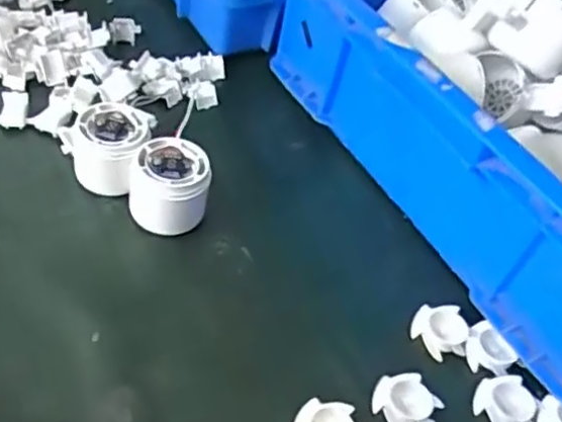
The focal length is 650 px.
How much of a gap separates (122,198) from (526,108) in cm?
31.9

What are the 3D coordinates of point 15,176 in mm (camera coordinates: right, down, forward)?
(-212, -28, 498)

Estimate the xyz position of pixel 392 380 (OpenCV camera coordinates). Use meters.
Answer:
(0.071, 0.110, 0.432)

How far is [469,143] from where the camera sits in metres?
0.454

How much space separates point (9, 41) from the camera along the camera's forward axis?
0.579 metres

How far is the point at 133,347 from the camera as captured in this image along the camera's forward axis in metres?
0.409

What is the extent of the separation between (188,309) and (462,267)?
0.203 meters

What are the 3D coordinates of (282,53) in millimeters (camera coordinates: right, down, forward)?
(-2, -146, 632)

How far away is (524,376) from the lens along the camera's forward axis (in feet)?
1.492

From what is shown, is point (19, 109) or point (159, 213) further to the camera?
point (19, 109)

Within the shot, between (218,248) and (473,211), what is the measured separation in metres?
0.179

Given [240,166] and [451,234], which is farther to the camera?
[240,166]

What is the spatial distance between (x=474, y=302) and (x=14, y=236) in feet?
1.100

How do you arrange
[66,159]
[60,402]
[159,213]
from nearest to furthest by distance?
[60,402]
[159,213]
[66,159]

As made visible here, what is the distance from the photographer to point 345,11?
1.802ft

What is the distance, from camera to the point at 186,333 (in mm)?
423

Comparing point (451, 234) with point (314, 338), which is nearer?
point (314, 338)

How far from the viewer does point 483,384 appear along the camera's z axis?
0.448 m

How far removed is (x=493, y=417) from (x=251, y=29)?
413mm

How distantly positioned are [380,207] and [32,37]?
1.136ft

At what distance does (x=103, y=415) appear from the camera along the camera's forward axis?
1.238ft

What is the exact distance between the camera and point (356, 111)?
56.2 centimetres

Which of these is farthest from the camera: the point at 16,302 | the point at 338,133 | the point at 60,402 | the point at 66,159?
the point at 338,133
